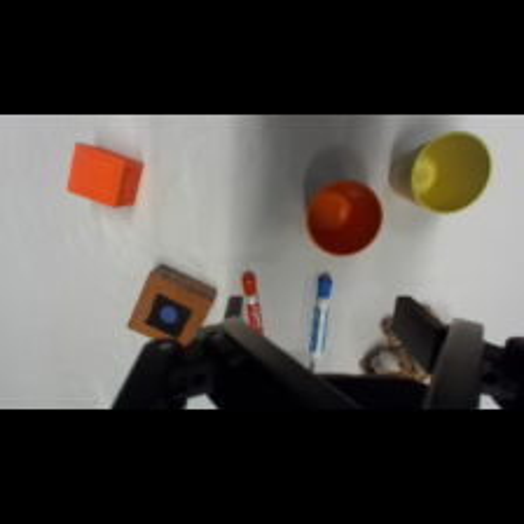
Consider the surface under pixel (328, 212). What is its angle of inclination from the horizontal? about 1°
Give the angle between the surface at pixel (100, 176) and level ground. about 0°
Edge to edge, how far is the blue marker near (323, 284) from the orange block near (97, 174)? about 26.0 centimetres
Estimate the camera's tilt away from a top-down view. about 14°
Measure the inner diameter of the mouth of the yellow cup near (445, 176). about 7.8 centimetres
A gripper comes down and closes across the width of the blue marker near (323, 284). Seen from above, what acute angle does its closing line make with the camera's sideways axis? about 1°
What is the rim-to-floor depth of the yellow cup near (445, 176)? about 7.8 centimetres
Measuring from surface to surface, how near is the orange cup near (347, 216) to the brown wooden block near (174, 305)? about 14.4 centimetres
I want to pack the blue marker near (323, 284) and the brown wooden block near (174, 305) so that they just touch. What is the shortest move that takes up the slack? about 13.6 centimetres
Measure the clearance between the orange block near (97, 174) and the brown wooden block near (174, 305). about 8.3 centimetres
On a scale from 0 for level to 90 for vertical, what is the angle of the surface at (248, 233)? about 0°
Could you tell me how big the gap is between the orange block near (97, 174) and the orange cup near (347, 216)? about 21.1 centimetres
